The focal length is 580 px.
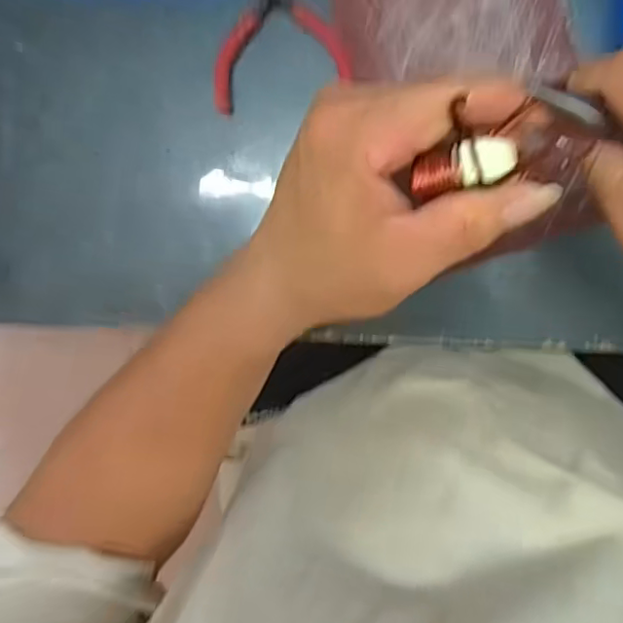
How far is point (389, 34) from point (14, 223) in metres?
0.30

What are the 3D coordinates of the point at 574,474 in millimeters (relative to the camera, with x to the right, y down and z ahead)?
(148, 91, 317)

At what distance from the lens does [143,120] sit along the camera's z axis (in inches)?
16.29

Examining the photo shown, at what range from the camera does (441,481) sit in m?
0.33

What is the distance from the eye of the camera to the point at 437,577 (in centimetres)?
27.9

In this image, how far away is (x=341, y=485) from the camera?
34.5cm

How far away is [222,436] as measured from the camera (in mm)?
331

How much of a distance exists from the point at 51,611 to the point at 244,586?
0.277 ft

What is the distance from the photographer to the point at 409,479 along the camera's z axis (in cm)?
33.6

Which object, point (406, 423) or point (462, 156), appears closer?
point (462, 156)

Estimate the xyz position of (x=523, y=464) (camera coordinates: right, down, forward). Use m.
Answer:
(0.121, 0.086, 0.325)

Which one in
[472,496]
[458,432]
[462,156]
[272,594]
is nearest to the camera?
[462,156]

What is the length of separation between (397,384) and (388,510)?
116mm

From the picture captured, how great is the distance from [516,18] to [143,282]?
0.31 meters

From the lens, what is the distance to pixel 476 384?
39.5cm

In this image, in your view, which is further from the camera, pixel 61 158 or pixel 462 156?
pixel 61 158

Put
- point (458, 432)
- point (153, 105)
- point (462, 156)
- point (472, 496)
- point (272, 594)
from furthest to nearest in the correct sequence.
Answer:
point (153, 105) → point (458, 432) → point (472, 496) → point (272, 594) → point (462, 156)

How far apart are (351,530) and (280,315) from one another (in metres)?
0.13

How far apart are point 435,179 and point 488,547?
19.0cm

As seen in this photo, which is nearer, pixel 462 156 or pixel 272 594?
pixel 462 156

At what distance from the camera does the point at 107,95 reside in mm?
416

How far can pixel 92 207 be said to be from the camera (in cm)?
42.1

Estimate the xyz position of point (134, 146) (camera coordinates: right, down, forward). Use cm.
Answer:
(-12.1, -11.7, 41.7)
